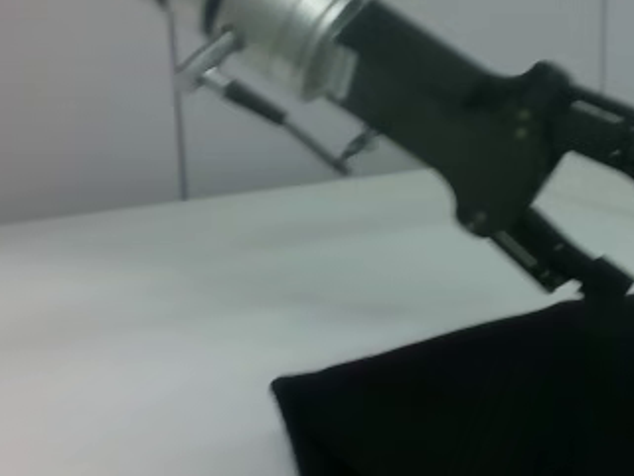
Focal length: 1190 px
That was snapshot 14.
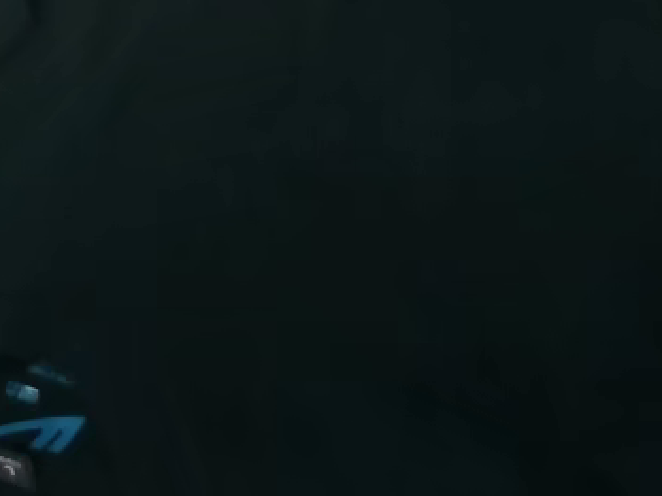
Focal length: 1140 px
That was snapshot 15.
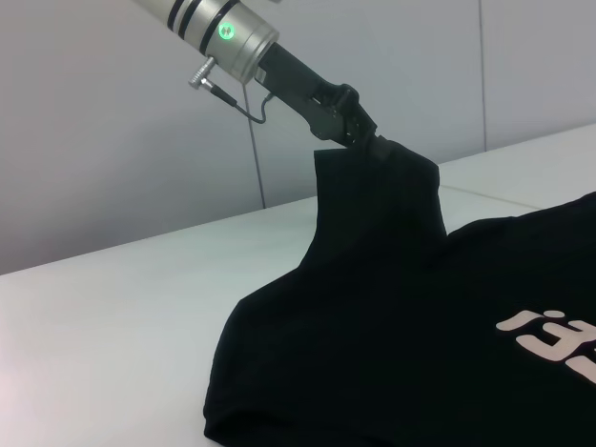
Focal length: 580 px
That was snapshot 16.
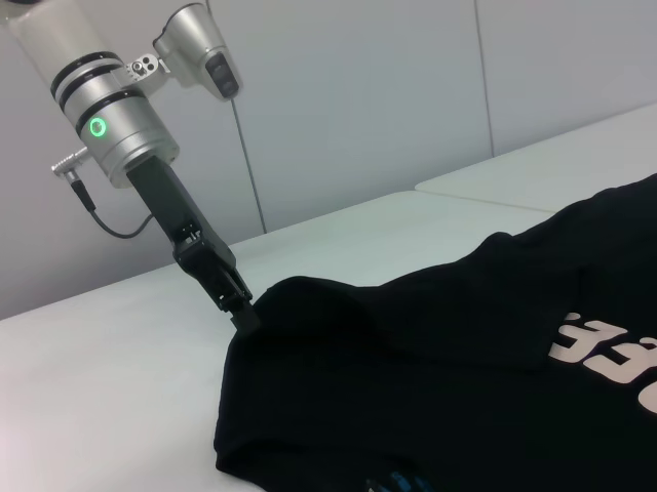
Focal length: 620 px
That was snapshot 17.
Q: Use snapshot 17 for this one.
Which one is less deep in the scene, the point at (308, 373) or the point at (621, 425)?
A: Between the point at (308, 373) and the point at (621, 425), the one more in the foreground is the point at (621, 425).
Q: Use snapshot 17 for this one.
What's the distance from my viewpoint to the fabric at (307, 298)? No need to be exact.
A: The depth of the fabric at (307, 298) is 457 millimeters.
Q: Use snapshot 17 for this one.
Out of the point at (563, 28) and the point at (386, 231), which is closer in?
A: Depth-wise, of the point at (563, 28) and the point at (386, 231), the nearer is the point at (386, 231).
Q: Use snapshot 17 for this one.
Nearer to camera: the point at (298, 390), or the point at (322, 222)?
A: From the camera's viewpoint, the closer of the point at (298, 390) and the point at (322, 222) is the point at (298, 390).
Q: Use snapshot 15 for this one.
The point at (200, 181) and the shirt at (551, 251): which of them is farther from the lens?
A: Between the shirt at (551, 251) and the point at (200, 181), the one that lies farther from the camera is the point at (200, 181).
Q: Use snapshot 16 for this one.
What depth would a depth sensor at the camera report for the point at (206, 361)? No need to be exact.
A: Measured from the camera, the point at (206, 361) is 425 millimeters away.
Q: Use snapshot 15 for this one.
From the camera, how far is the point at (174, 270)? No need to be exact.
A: The distance between the camera and the point at (174, 270) comes out to 310 millimeters.
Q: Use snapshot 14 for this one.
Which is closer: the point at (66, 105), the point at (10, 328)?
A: Comparing the point at (66, 105) and the point at (10, 328), the smaller distance from the camera belongs to the point at (10, 328).
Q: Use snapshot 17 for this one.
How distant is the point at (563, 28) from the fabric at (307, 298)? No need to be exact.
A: In the real scene, the fabric at (307, 298) and the point at (563, 28) are separated by 784 millimeters, point to point.
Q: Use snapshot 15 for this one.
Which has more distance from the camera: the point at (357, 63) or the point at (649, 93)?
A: Of the point at (649, 93) and the point at (357, 63), the more remote from the camera is the point at (357, 63).
